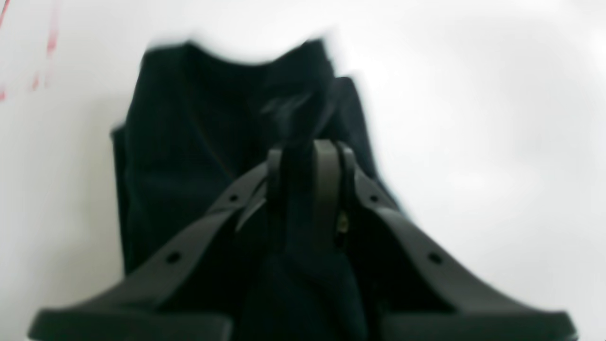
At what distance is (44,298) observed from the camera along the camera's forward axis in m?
0.180

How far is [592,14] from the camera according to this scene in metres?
0.252

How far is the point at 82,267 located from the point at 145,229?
7.3 centimetres

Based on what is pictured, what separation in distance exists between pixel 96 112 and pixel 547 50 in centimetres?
41.1

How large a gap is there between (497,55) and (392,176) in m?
0.158

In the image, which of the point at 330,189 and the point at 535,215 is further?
the point at 535,215

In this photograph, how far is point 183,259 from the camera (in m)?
0.060

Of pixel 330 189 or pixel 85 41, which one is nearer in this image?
pixel 330 189

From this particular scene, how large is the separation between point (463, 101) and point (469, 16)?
9.2 cm

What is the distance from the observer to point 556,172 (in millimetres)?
215

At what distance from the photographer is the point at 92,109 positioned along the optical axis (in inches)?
8.40

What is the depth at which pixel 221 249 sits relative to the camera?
0.071 m

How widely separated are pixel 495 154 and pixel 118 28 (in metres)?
0.352

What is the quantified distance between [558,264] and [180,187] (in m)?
0.289

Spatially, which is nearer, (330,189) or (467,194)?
(330,189)

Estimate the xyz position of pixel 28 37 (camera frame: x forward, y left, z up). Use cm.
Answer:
(22.7, 25.4, 12.3)

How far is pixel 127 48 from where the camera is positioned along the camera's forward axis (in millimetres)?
227

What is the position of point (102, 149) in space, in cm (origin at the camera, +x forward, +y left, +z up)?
(20.6, 16.6, 1.9)

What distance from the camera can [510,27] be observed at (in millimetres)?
245

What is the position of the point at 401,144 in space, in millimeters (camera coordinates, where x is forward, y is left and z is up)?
(217, -79, 24)

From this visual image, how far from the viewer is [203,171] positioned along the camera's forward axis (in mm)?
174
